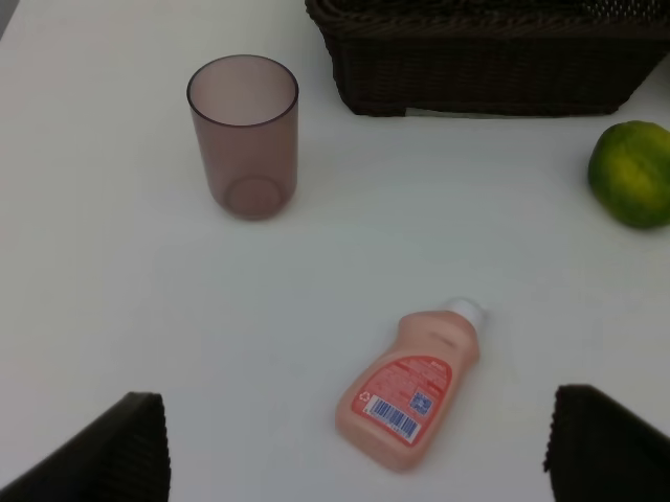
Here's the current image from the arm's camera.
To center the mauve cup on the tool axis, the gripper moves 68 millimetres left and 5 millimetres up.
In my own camera frame, to point at the dark brown basket seen at [550, 58] I have to go up.
Along the tool axis, the green-yellow fruit sits beyond the tool tip by 335 millimetres.
In this image, the green-yellow fruit sits on the gripper's right.
For alignment with the dark brown basket seen at [550, 58], the direction of travel is right.
